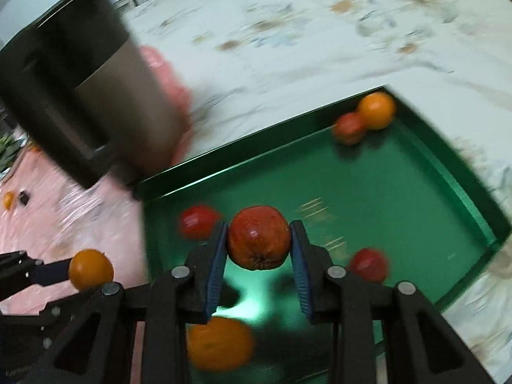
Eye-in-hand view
Input: How wide is the red apple where the fingers would close on it, in cm? Tell me briefly.
Output: Width-wise, the red apple comes in at 2.9 cm.
Input: Depth comparison between the tray and the red apple: which is farther? Use a full sentence.
Output: Comparing the tray with the red apple, the object at greater depth is the tray.
